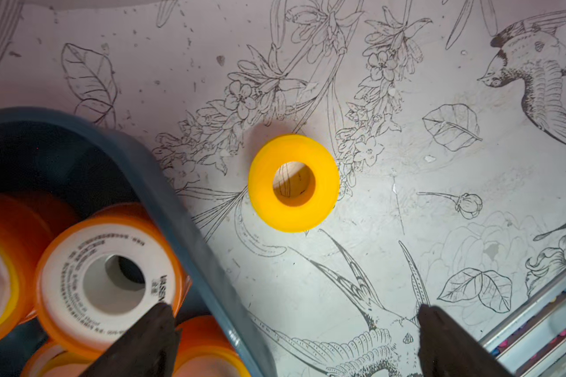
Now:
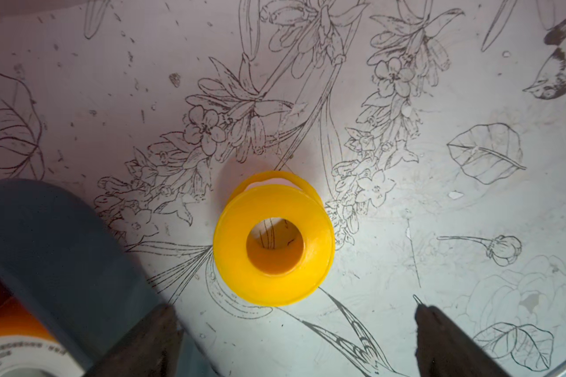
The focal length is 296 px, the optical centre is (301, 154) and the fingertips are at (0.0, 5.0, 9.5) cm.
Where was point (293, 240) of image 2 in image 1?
[304, 190]
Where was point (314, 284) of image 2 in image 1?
[324, 216]
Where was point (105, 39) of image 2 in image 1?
[171, 28]
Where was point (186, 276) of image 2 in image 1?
[219, 218]
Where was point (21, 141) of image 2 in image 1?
[100, 102]
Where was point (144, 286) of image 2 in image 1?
[190, 222]
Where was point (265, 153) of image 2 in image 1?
[285, 119]
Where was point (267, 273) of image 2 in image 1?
[289, 206]
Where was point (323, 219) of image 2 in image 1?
[332, 167]
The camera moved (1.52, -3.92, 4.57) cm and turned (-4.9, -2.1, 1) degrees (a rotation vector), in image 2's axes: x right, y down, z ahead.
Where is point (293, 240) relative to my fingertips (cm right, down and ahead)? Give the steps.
Match in image 1: (304, 190)
Lens distortion: small
Without the rotation = (304, 190) rotated by (4.9, 2.1, -1) degrees = (315, 164)
Parallax in y = 164 - 240 = -76 px
Pixels from centre = 164 - 154 = 10 px
Depth = (focal length * move down - pixels from centre * move ahead) / parallax = (296 * (-3.92) - 10 * 4.57) / (-76) = (-1160.32 - 45.7) / (-76) = -1206.02 / (-76) = 15.9 cm
Right of the camera ~ -0.4 cm
Down from the camera ~ 4.3 cm
Offset = (right, down, depth) - fingertips = (-0.4, 4.3, 15.9) - (0.0, 5.0, 9.5) = (-0.4, -0.7, 6.4) cm
Between the fingers? no
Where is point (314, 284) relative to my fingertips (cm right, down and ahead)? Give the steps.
Match in image 1: (324, 216)
Lens distortion: small
Without the rotation = (324, 216) rotated by (4.9, 2.1, -1) degrees = (335, 190)
Parallax in y = 190 - 284 = -94 px
Pixels from centre = 190 - 154 = 36 px
Depth = (focal length * move down - pixels from centre * move ahead) / parallax = (296 * (-3.92) - 36 * 4.57) / (-94) = (-1160.32 - 164.52) / (-94) = -1324.84 / (-94) = 14.1 cm
Right of the camera ~ 0.6 cm
Down from the camera ~ 5.8 cm
Offset = (right, down, depth) - fingertips = (0.6, 5.8, 14.1) - (0.0, 5.0, 9.5) = (0.6, 0.8, 4.6) cm
Between the fingers? no
